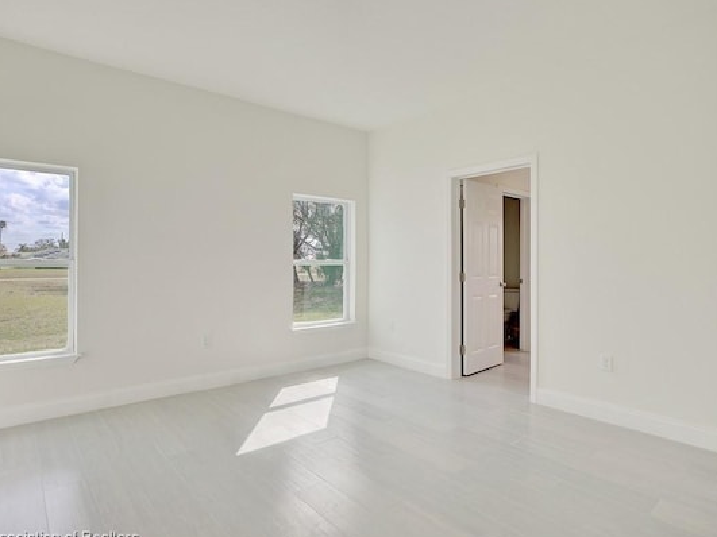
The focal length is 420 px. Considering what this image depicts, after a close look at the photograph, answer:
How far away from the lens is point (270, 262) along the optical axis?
4.39 m

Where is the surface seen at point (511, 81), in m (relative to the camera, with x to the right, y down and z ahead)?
(1.33, -1.65, 3.74)

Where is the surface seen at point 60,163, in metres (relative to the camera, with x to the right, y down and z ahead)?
(-2.33, -0.82, 3.14)

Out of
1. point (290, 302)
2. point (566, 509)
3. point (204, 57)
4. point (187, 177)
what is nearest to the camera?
point (566, 509)

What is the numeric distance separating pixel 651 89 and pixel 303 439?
136 inches

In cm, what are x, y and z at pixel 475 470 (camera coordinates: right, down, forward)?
(68, 118, 252)

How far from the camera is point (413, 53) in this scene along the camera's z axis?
3.17 metres

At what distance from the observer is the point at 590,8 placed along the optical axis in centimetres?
267

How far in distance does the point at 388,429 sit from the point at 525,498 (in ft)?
3.52

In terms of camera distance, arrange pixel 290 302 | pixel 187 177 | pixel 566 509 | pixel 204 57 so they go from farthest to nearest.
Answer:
pixel 290 302, pixel 187 177, pixel 204 57, pixel 566 509

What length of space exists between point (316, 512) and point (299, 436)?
0.88 meters

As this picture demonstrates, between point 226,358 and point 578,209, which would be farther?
point 226,358

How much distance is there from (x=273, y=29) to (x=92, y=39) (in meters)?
1.35

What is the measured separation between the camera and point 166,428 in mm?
3010

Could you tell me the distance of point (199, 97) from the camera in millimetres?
3846

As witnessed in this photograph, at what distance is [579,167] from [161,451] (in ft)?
12.1

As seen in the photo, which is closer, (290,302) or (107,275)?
(107,275)

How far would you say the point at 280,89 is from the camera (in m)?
3.87

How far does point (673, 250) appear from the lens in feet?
9.83

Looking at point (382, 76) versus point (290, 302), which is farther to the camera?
point (290, 302)

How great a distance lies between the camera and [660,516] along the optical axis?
211cm

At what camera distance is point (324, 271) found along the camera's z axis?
16.5 feet

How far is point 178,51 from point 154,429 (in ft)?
9.28
